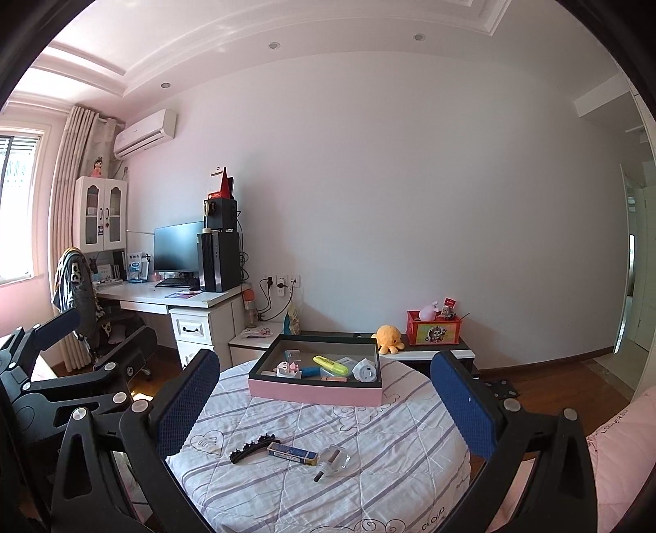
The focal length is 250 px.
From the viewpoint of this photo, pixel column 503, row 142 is one hundred thirty-four centimetres away.
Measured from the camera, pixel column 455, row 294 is one hundred fifty-eight centimetres away.
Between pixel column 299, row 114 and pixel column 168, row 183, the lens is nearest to pixel column 299, row 114.
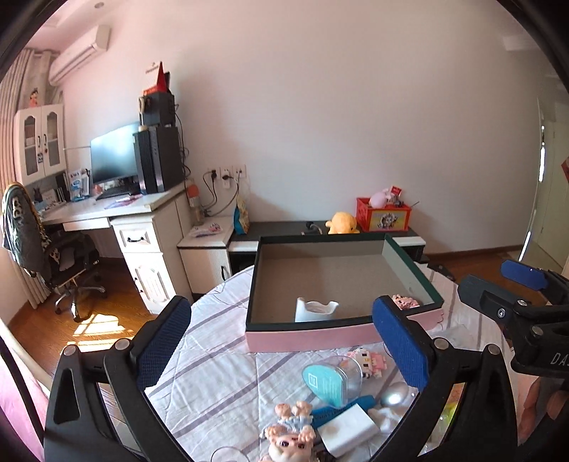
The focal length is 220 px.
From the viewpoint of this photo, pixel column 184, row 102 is one hundred fifteen centimetres away.
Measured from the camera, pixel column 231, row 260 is one hundred twenty-two centimetres away.
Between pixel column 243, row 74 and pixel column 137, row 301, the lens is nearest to pixel column 243, row 74.
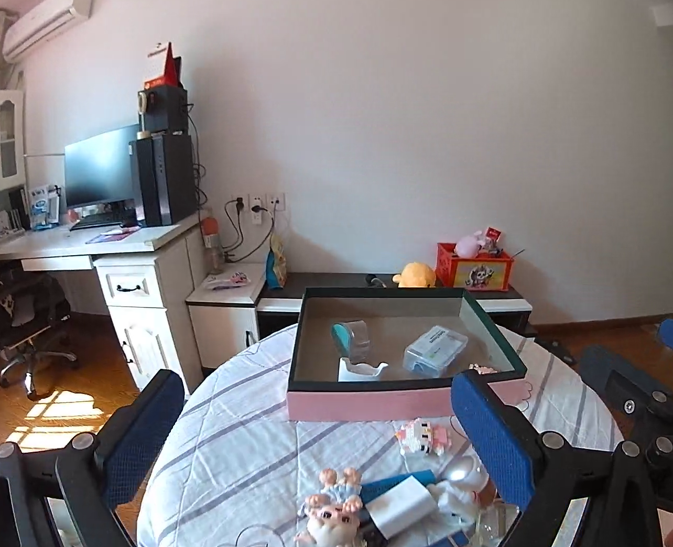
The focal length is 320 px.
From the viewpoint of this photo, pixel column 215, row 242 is one hundred forty-two centimetres away.
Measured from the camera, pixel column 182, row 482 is twenty-four centimetres away.
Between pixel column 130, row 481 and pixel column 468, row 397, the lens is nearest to pixel column 130, row 481.
